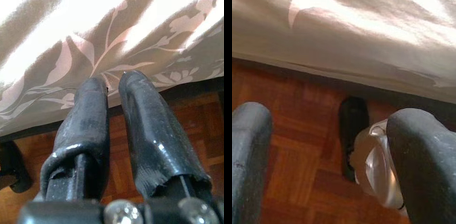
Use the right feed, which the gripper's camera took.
From where this photo was taken, how far away is point (455, 148)?
A) 4 centimetres B) 7 centimetres C) 13 centimetres
Answer:
B) 7 centimetres
From where this photo was taken, how far away is point (310, 111)?
A) 66 centimetres B) 131 centimetres
Answer:
A) 66 centimetres
From where this photo was taken, how far away is point (253, 221)?
A) 7 centimetres B) 22 centimetres C) 39 centimetres D) 12 centimetres
Answer:
A) 7 centimetres
From where this photo was taken, how far away is point (244, 31)?
A) 28 centimetres B) 15 centimetres
Answer:
A) 28 centimetres
